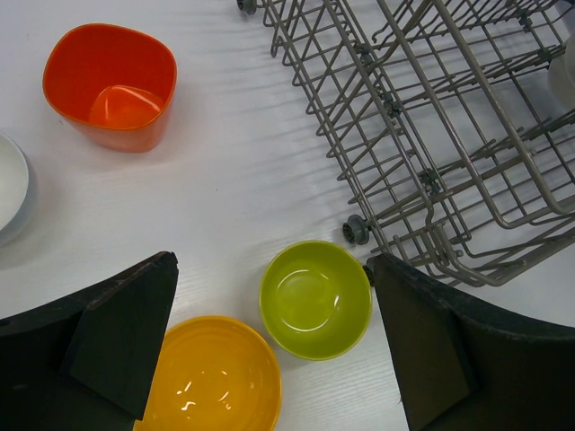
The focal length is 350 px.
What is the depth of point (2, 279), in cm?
31.8
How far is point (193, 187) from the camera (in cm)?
38.2
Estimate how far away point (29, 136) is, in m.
0.357
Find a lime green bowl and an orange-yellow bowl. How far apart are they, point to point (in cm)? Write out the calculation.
Lime green bowl: pixel (314, 291), depth ≈ 37.6 cm
Orange-yellow bowl: pixel (216, 377), depth ≈ 33.0 cm
Offset in the image plane ≈ 12.0 cm
Depth offset = 37.6 − 33.0 = 4.6 cm
Distance = √(offset in the image plane² + depth offset²) = √(12.0² + 4.6²) = 12.9 cm
